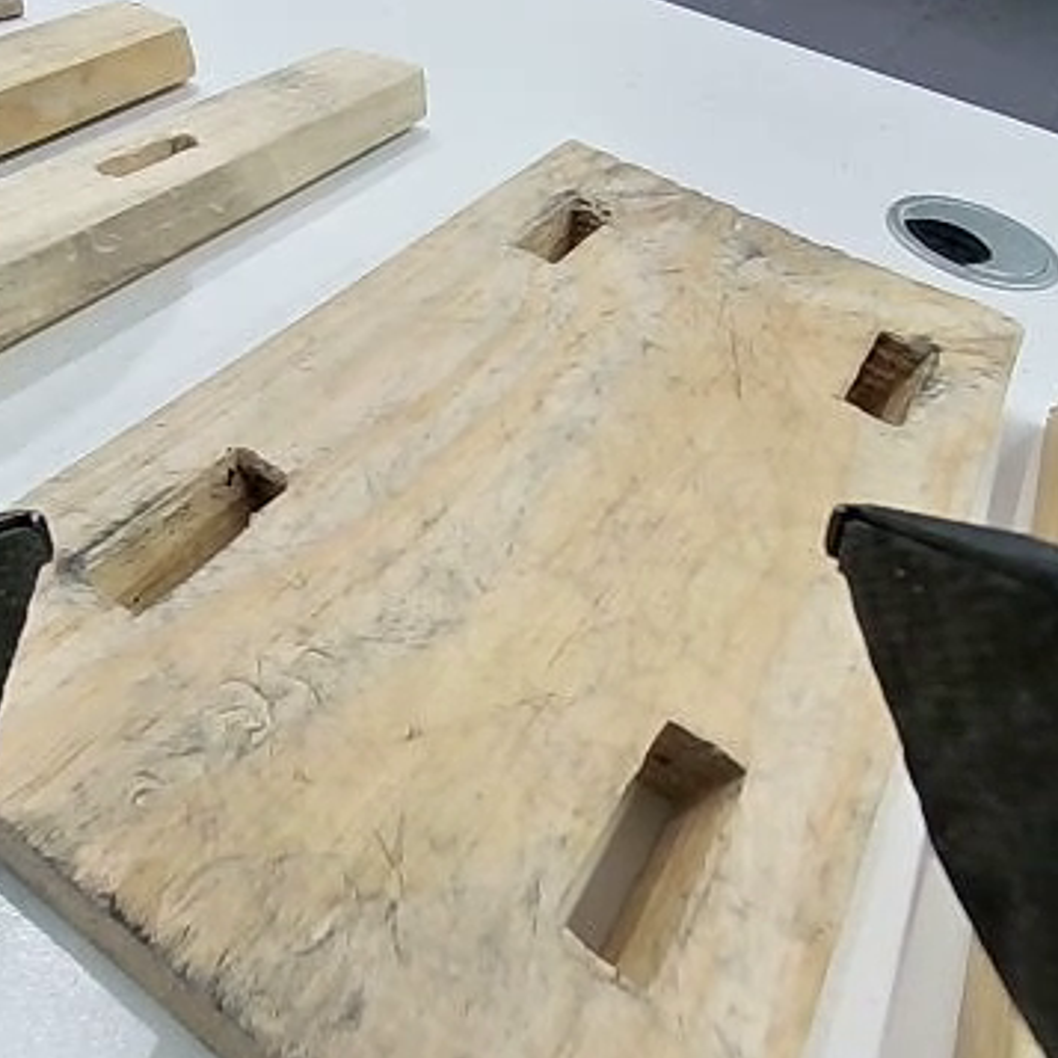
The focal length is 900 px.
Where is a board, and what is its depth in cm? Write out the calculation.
Position in the image: (443, 736)
Edges: (30, 503), (885, 778)
Apparent size = sqrt((885 - 30)**2 + (778 - 503)**2) = 898 px
Real size ~ 14.1 cm
Depth = focal length * real size / apparent size = 900 * 14.1 / 898 = 14.1 cm
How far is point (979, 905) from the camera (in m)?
0.072
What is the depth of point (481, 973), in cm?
10.8
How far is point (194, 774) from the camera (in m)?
0.121
